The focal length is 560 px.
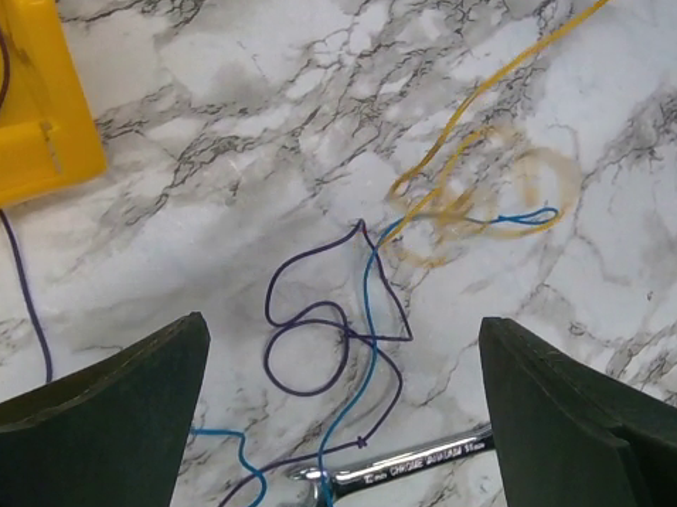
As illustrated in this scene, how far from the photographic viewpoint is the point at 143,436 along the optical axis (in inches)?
4.18

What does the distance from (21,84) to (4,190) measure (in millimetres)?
54

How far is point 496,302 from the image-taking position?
30.5 cm

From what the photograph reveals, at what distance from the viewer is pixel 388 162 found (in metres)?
0.28

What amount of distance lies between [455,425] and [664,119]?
0.849ft

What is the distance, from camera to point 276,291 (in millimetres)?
258

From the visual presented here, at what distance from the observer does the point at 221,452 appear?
0.24m

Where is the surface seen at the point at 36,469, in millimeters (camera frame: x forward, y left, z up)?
(72, 39, -28)

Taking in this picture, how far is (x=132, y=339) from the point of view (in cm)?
23.3

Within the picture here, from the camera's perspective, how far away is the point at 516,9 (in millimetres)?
324

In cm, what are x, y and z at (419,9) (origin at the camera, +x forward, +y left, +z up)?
(29.8, -4.4, 13.2)

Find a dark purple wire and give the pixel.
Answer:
(315,320)

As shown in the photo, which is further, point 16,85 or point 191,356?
point 16,85

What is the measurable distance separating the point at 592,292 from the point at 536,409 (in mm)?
261

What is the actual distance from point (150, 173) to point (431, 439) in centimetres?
18.7

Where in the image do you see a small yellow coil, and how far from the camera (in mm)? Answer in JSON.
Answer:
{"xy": [455, 206], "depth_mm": 299}

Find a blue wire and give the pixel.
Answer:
(373,354)

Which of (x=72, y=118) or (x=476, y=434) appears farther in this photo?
(x=476, y=434)

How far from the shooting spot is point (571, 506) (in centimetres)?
8.5

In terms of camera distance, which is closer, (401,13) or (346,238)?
(346,238)

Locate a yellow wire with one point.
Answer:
[503, 74]

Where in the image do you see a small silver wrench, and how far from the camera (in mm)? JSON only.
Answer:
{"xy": [395, 462], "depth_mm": 272}
